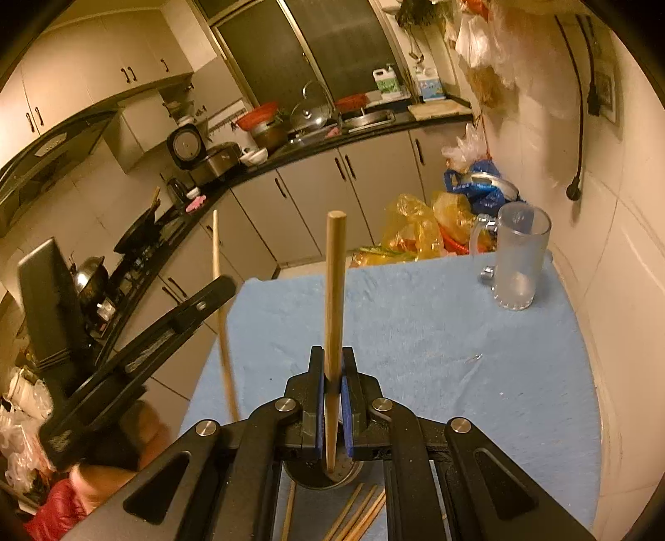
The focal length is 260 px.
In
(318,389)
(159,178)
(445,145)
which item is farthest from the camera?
(159,178)

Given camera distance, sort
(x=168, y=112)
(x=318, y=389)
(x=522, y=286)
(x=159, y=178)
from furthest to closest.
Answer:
(x=159, y=178) > (x=168, y=112) > (x=522, y=286) > (x=318, y=389)

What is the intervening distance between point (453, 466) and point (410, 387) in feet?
0.95

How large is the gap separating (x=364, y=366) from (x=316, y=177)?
1.17 metres

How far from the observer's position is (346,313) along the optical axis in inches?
17.79

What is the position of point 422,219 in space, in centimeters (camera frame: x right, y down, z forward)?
(23.8, -17.1, 59.9)

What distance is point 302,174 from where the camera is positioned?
1285 mm

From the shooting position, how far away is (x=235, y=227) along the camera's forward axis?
1443 millimetres

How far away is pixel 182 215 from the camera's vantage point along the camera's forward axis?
130.5 centimetres

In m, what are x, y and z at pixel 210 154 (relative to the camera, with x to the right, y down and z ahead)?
(-0.733, -0.826, 1.310)

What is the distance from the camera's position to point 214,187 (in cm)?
138.0

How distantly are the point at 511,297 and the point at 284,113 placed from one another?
1.73 m

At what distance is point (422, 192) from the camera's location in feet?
4.03

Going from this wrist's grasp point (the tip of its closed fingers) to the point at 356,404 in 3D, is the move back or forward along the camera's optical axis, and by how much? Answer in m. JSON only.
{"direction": "back", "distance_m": 0.050}

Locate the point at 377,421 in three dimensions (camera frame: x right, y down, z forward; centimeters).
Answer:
(1.6, 4.4, 7.4)

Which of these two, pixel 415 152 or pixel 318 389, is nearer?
pixel 318 389

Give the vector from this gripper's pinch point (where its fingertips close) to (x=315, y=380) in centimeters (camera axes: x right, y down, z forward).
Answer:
(-0.6, -0.2, -3.8)

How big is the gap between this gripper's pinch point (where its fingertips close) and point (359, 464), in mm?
153

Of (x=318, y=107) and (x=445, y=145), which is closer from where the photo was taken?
(x=445, y=145)

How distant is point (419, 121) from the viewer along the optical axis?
0.94 meters

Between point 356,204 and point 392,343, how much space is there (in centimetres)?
114.2

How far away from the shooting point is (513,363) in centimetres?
27.5

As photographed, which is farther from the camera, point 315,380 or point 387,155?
point 387,155

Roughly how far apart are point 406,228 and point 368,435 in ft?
2.17

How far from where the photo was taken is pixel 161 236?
118.6cm

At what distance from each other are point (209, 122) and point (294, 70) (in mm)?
771

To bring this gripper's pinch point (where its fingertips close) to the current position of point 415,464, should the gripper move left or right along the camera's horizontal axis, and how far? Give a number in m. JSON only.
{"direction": "right", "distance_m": 0.022}
